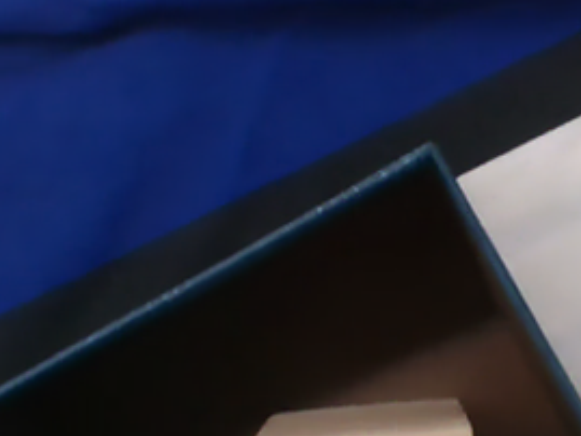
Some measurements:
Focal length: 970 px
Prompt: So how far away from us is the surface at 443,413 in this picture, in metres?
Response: 0.284 metres

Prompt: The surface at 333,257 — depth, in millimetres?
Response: 319 millimetres

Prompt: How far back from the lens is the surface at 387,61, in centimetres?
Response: 32.2 centimetres

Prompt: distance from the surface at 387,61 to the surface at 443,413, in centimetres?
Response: 11.7 centimetres

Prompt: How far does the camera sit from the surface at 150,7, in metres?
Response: 0.329 metres

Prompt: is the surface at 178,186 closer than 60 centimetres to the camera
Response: yes

